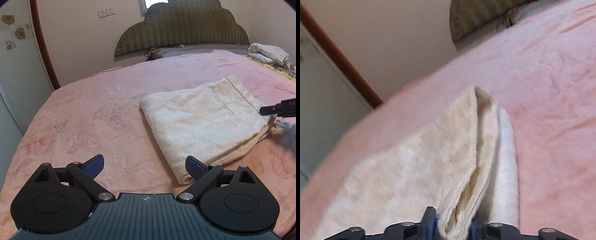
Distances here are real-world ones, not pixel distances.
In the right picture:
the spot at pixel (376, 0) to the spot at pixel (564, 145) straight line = 1.6 meters.
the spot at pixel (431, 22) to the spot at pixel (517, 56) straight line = 1.2 meters.
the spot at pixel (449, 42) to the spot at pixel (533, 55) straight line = 1.2 meters.
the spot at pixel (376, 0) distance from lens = 1.4 meters.
